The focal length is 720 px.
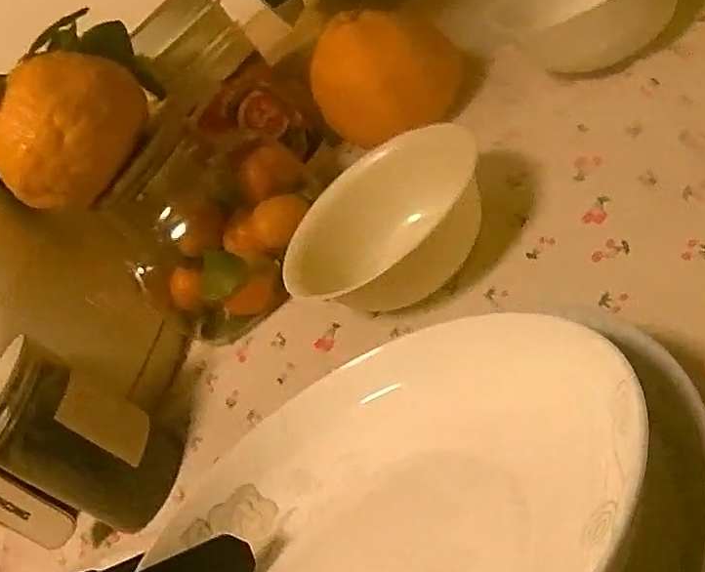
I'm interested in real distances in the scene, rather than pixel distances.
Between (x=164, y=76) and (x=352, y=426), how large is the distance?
0.333m

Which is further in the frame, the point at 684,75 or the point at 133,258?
the point at 133,258

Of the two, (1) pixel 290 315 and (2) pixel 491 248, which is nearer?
(2) pixel 491 248

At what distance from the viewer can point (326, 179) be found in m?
0.493

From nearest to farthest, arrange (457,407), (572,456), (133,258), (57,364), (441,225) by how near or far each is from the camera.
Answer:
(572,456)
(457,407)
(441,225)
(57,364)
(133,258)

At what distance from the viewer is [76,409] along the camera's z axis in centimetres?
37.7

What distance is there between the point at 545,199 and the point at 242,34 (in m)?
0.269

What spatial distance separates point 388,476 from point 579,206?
0.168 metres

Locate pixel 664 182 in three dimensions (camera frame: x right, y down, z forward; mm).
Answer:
(129, -49, 290)

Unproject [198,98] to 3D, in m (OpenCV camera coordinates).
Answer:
(-0.107, -0.129, 0.478)

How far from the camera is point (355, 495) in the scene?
211 millimetres

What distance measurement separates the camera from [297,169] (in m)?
0.457

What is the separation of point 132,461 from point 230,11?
338mm

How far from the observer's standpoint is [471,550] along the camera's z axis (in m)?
0.165

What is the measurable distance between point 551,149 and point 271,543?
24.3cm

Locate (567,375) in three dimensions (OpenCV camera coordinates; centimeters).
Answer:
(5.2, 2.1, 17.2)

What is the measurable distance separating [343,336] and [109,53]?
233mm

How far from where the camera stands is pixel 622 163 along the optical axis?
1.040 ft

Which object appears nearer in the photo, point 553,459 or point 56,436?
point 553,459

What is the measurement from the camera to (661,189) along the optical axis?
288mm

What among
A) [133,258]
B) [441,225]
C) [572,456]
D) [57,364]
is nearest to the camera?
[572,456]

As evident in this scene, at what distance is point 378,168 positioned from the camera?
38.7 centimetres

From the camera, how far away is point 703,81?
32.0 cm
